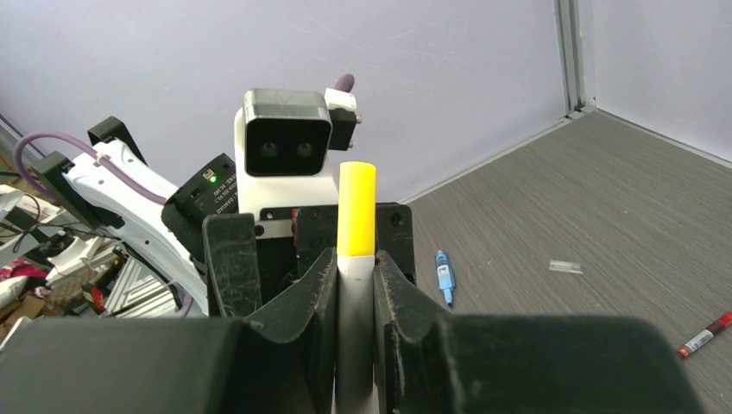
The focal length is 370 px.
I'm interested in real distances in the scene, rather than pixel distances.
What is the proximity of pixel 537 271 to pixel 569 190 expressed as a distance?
0.611ft

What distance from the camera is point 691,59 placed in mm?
552

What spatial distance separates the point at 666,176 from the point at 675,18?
233 millimetres

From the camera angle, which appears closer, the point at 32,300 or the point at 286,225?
the point at 286,225

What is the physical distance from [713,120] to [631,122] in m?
0.15

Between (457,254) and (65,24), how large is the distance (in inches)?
29.12

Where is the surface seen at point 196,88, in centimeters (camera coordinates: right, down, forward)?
(-30.2, -22.6, 68.0)

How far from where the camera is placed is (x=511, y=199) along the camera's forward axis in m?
0.69

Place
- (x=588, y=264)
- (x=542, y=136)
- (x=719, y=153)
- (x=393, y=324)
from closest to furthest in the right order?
(x=393, y=324)
(x=588, y=264)
(x=719, y=153)
(x=542, y=136)

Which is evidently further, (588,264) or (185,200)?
(588,264)

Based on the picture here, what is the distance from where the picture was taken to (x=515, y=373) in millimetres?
31

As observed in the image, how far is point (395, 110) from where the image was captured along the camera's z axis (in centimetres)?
78.4

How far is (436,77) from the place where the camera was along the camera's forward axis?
2.500 ft

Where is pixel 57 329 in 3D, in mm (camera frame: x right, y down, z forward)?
(-28, 11, 33)

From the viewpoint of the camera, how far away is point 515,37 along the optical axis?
751 millimetres

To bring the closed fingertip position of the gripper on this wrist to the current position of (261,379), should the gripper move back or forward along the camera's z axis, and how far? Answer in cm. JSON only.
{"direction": "back", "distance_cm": 10.4}

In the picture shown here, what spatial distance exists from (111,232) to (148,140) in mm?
331

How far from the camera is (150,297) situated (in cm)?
96.2

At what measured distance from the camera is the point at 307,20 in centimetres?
65.7

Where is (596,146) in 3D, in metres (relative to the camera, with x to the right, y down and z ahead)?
(0.445, -0.124, 0.700)

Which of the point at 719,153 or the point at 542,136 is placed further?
the point at 542,136

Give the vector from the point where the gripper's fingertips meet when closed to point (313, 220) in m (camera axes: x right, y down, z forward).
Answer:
(-0.022, -0.013, 0.045)

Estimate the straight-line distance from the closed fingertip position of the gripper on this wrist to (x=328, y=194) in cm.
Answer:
7.1

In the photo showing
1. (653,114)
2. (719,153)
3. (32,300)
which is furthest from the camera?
(32,300)

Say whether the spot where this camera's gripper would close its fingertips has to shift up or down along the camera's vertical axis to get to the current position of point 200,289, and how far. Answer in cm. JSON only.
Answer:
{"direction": "down", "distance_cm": 8.6}

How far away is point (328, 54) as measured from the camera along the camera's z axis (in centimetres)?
69.7

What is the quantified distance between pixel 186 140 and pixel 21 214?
335 mm
